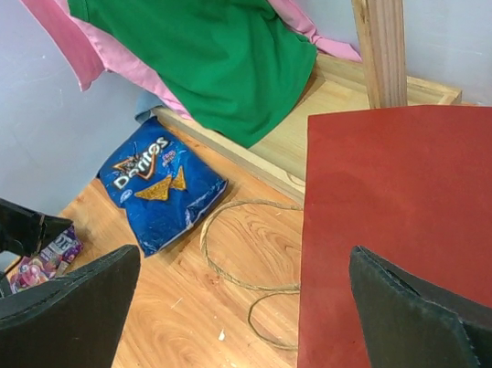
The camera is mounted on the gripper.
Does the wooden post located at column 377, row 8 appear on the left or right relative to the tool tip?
Right.
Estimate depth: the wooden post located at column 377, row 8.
29 centimeters.
